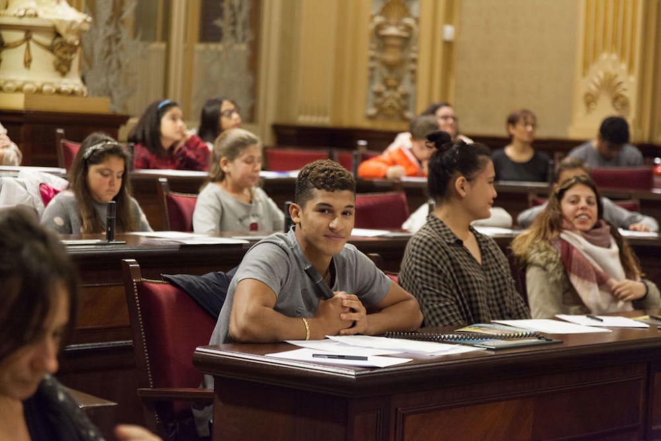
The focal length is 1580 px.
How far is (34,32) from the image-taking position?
9.20m

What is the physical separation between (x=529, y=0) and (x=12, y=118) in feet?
22.8

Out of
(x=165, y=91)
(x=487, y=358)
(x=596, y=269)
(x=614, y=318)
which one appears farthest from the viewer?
(x=165, y=91)

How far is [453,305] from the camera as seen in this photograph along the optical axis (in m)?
4.64

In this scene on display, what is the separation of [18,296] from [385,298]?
8.09 ft

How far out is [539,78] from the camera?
14705 mm

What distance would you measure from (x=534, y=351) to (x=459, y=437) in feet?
0.98

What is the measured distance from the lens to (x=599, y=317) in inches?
184

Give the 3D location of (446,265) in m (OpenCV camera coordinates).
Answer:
(0.35, 0.13, 4.72)

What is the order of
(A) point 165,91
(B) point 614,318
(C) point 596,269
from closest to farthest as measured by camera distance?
1. (B) point 614,318
2. (C) point 596,269
3. (A) point 165,91

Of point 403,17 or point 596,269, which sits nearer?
point 596,269

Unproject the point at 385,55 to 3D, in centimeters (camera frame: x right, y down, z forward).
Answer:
(52, -154, 1475)

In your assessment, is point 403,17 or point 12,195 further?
point 403,17

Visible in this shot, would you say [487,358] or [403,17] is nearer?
[487,358]

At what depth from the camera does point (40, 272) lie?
1757 millimetres

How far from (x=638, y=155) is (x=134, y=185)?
4.74 metres

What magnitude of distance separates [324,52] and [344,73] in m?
0.36

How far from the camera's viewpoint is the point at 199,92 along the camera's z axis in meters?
13.3

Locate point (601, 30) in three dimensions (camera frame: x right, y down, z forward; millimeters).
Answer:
(2398, -1682, 13995)

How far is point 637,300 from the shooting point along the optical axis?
5.84 meters

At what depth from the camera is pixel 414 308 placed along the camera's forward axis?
13.8 ft

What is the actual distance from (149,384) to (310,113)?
34.1 feet

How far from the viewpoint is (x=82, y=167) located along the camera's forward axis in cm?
596
